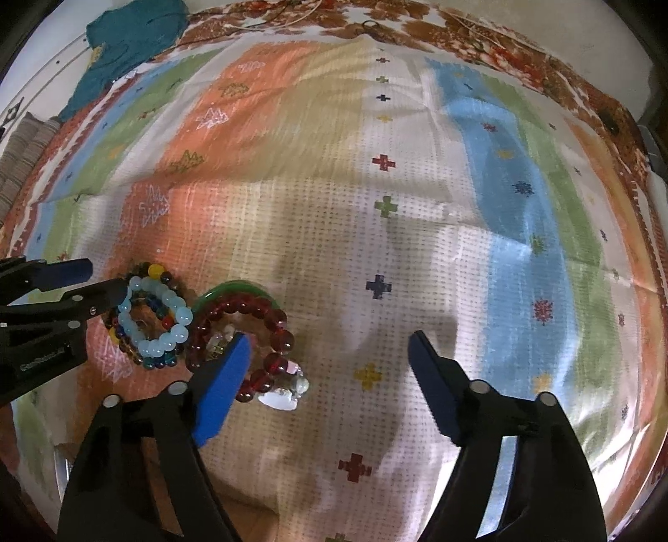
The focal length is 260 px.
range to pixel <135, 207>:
0.180 meters.
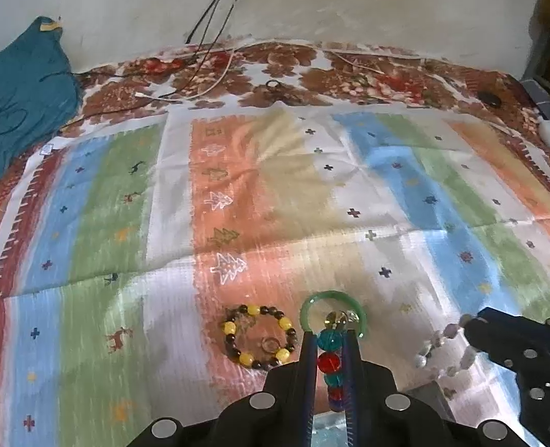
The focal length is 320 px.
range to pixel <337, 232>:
0.412 meters.
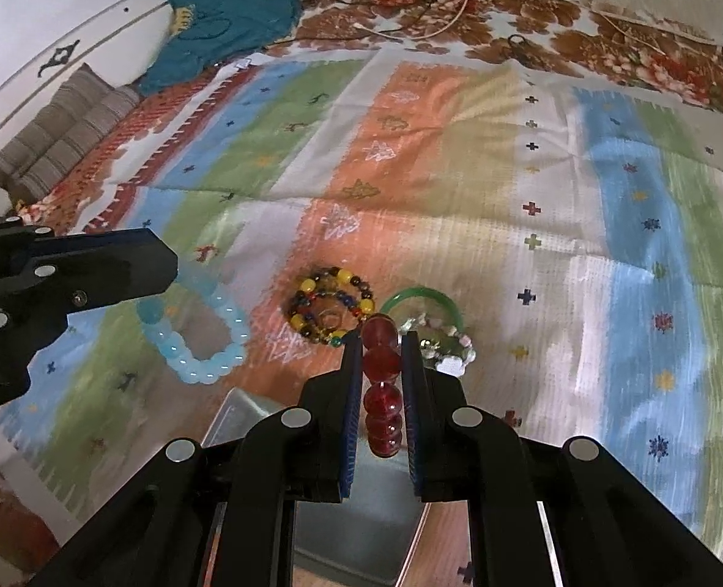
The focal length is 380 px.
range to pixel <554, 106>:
0.458 meters.
